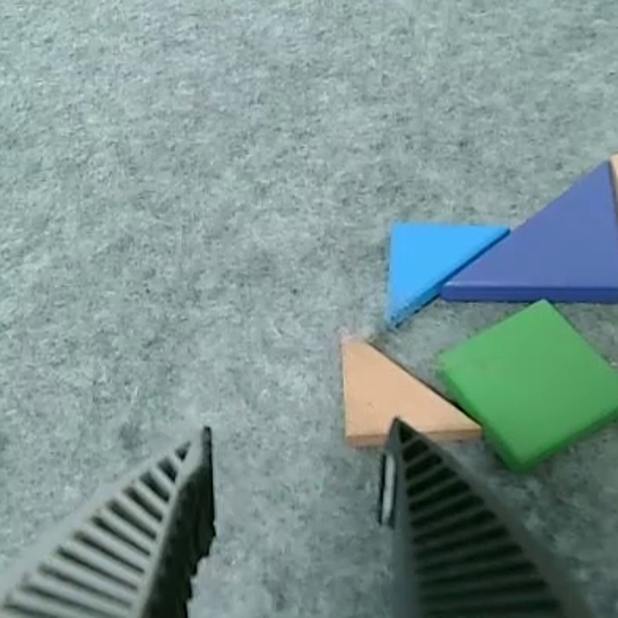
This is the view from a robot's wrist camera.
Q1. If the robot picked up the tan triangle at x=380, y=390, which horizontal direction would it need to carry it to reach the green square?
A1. Right.

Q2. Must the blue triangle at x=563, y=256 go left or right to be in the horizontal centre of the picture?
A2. Left.

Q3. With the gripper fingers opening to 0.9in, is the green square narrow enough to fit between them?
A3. Nope.

